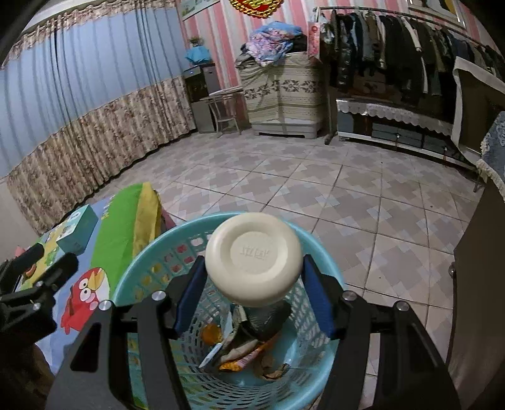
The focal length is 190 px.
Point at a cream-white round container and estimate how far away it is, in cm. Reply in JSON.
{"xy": [252, 259], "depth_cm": 10.7}
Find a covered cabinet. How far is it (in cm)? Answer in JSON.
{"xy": [281, 95], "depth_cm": 161.2}
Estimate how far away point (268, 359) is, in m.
0.256
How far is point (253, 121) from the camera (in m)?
1.988
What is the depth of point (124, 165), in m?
2.128
